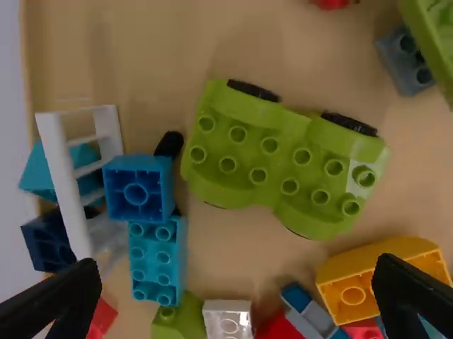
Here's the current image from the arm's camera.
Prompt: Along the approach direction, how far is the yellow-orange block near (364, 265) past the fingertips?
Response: Something like 0.05 meters.

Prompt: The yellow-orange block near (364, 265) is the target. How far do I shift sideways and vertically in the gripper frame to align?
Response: The gripper should go 0.07 meters to the right and 0.04 meters down.

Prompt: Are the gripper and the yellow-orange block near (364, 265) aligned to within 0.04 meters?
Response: No

